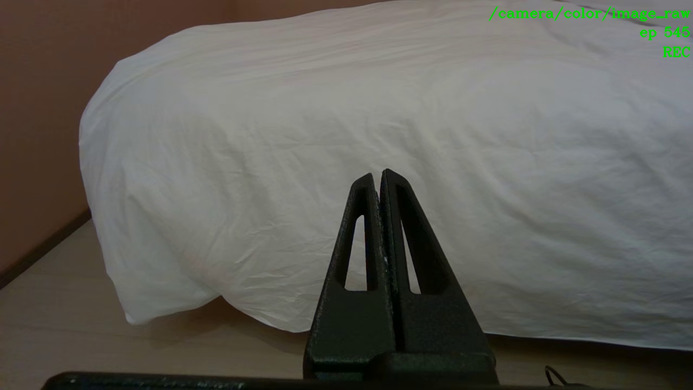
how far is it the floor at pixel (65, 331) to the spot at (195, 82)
~81.1 centimeters
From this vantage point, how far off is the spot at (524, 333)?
~61.8 centimeters
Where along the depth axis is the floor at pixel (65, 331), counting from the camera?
~96.2 centimeters
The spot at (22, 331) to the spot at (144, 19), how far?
~149.4 centimeters
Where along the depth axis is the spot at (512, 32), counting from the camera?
~91.4 centimeters
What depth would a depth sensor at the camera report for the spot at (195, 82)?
~69.5 centimeters
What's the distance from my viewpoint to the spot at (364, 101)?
~59.3 centimeters
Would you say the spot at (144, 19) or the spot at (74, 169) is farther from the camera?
The spot at (144, 19)
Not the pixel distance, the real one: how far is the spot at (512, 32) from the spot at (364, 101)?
~58.0 centimeters
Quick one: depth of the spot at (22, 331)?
~97.6 centimeters
